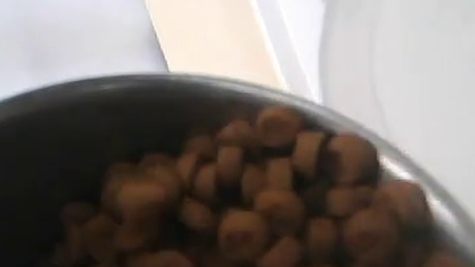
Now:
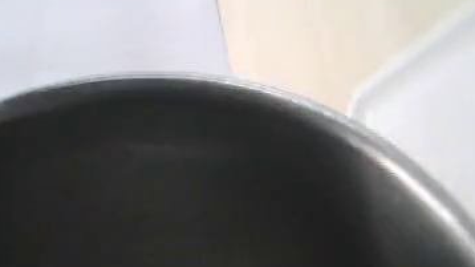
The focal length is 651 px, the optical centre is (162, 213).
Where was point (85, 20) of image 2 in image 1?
out of view
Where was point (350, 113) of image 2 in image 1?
out of view
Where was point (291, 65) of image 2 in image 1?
out of view
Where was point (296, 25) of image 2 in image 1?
out of view
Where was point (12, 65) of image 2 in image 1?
out of view
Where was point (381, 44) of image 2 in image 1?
out of view
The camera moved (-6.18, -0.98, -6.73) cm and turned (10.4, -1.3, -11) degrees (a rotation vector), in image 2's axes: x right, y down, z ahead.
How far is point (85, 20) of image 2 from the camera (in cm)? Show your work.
Same point in image 1: out of view, so can't triangulate
Depth by eye ≈ 67.2 cm
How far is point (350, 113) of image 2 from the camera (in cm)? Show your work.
Same point in image 1: out of view, so can't triangulate
Depth by eye ≈ 50.2 cm
